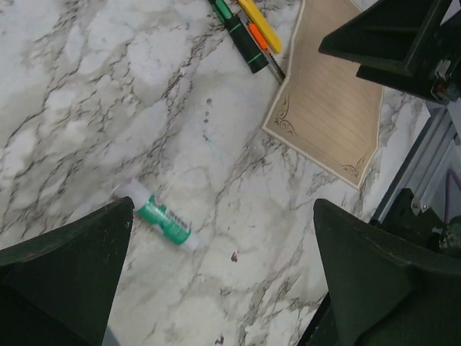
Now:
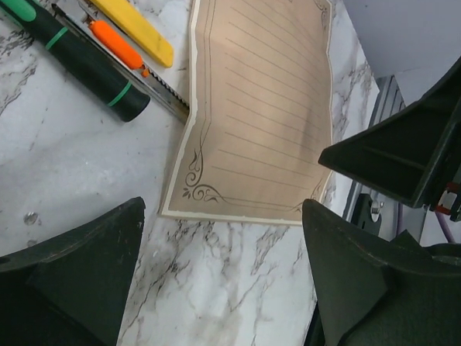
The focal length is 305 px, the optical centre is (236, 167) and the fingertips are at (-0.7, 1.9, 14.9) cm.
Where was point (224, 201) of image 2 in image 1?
[296, 137]
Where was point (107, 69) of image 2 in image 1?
[252, 45]
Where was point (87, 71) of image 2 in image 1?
[243, 44]
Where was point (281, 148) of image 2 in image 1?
[338, 117]
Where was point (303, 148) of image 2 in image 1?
[353, 125]
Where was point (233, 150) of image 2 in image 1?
[306, 106]
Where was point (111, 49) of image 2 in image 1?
[255, 37]
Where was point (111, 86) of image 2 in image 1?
[252, 53]
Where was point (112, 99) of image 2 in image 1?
[250, 59]
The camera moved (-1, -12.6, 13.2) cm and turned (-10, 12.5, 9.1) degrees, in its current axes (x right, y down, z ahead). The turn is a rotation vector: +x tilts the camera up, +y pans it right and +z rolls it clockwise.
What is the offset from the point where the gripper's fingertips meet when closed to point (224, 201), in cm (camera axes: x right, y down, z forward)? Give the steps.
Match in image 1: (296, 137)
Lens distortion: small
Without the rotation = (296, 137) rotated by (10, -12.5, -9.1) degrees = (220, 79)
Parallax in y = 79 - 201 = -122 px
Pixels from centre = 79 - 167 = -88 px
Depth = (focal length * move down - pixels from centre * move ahead) / parallax = (305 * (-12.6) - (-88) * 13.2) / (-122) = (-3843 - (-1161.6)) / (-122) = -2681.4 / (-122) = 22.0 cm
Right of the camera = (x - centre x) * depth / focal length = (224 - 236) * 22.0 / 305 = -0.9 cm
Down from the camera = (y - centre y) * depth / focal length = (201 - 167) * 22.0 / 305 = 2.5 cm
Offset = (right, down, depth) - fingertips = (-0.9, 2.5, 22.0) - (-0.7, 1.9, 14.9) = (-0.2, 0.6, 7.1) cm
Would closing now pinch that exact spot? no
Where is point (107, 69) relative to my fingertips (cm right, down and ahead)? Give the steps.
Match in image 1: (252, 45)
Lens distortion: small
Without the rotation = (252, 45) rotated by (10, -12.5, -9.1) degrees = (157, -21)
Parallax in y = -21 - 69 = -90 px
Pixels from centre = -21 - 167 = -188 px
Depth = (focal length * move down - pixels from centre * move ahead) / parallax = (305 * (-12.6) - (-188) * 13.2) / (-90) = (-3843 - (-2481.6)) / (-90) = -1361.4 / (-90) = 15.1 cm
Right of the camera = (x - centre x) * depth / focal length = (107 - 236) * 15.1 / 305 = -6.4 cm
Down from the camera = (y - centre y) * depth / focal length = (69 - 167) * 15.1 / 305 = -4.9 cm
Offset = (right, down, depth) - fingertips = (-6.4, -4.9, 15.1) - (-0.7, 1.9, 14.9) = (-5.7, -6.8, 0.2) cm
Would closing now pinch that exact spot? no
